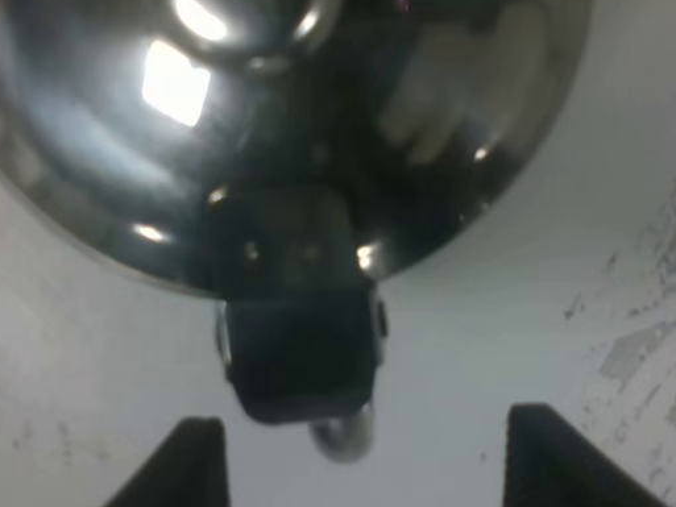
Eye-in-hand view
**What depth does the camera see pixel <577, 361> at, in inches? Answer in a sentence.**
The camera is 7.4 inches from pixel <577, 361>.

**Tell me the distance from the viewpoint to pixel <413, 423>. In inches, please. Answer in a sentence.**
Its depth is about 7.6 inches.

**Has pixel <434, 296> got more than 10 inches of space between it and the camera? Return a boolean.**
false

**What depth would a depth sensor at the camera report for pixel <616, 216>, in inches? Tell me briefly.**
Estimated at 7.1 inches.

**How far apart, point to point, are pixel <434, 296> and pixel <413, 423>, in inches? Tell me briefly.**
approx 1.2 inches

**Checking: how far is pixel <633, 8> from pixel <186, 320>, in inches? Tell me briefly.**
About 4.7 inches.

